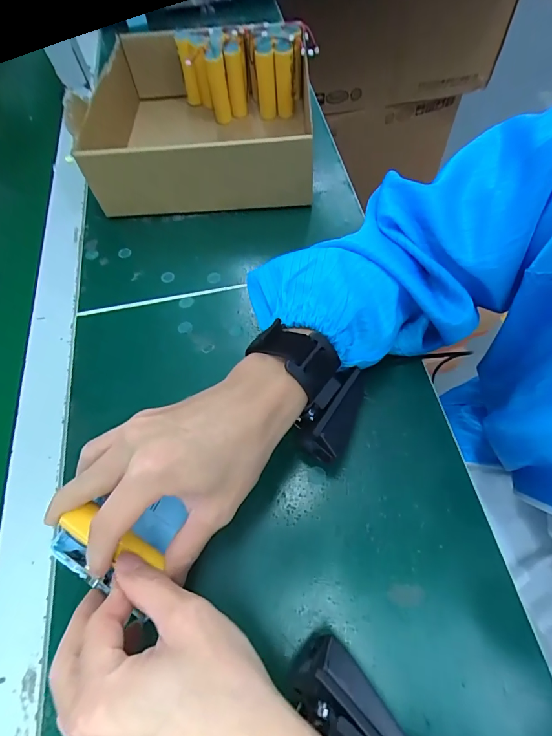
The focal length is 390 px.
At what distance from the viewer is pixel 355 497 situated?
0.282 meters

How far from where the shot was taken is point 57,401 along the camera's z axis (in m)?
0.328

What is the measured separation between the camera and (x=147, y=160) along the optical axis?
36.6cm

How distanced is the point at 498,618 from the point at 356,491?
4.42 inches

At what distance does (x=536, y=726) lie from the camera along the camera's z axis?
22.3 centimetres

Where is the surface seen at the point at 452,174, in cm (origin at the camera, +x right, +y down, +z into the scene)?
(12.1, -13.3, 26.9)

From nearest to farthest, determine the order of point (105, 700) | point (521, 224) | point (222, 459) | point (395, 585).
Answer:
1. point (105, 700)
2. point (222, 459)
3. point (521, 224)
4. point (395, 585)

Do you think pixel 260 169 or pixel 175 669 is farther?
pixel 260 169

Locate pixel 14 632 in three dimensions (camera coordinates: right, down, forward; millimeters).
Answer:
(-168, 170, 252)

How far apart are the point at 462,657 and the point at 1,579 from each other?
30.3 centimetres

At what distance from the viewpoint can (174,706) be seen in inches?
6.02

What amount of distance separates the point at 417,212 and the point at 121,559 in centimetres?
28.8

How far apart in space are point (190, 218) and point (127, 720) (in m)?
0.402

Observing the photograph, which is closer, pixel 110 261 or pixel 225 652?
pixel 225 652

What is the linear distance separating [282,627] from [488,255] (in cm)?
26.9

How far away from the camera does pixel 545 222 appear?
8.86 inches

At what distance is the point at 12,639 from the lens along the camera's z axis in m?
0.251

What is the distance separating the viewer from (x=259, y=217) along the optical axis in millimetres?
425

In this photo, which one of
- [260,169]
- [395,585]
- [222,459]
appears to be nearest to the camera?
[222,459]

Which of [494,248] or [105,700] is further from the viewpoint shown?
[494,248]

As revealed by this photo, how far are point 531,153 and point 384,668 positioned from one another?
312mm

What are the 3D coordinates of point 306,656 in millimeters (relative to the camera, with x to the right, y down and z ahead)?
(17, 156, 211)

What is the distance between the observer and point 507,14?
952 mm
